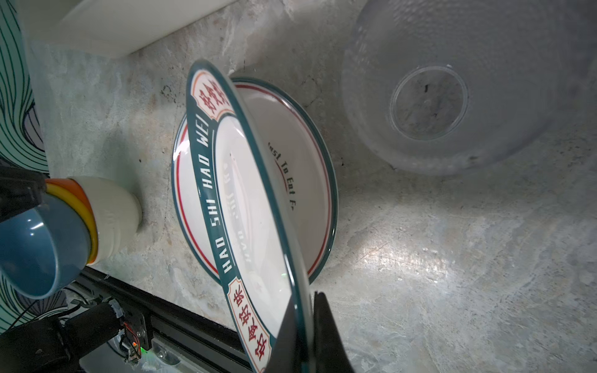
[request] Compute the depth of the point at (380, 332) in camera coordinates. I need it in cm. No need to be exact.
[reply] 18 centimeters.
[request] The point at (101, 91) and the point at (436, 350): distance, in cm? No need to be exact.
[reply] Looks like 52 centimeters.
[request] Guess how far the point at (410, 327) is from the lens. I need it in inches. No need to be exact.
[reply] It's 7 inches away.
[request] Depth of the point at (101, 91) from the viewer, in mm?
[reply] Depth: 330 millimeters.
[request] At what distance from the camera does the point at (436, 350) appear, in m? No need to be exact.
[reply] Its depth is about 0.16 meters.
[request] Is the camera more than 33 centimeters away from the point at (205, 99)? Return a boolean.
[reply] false
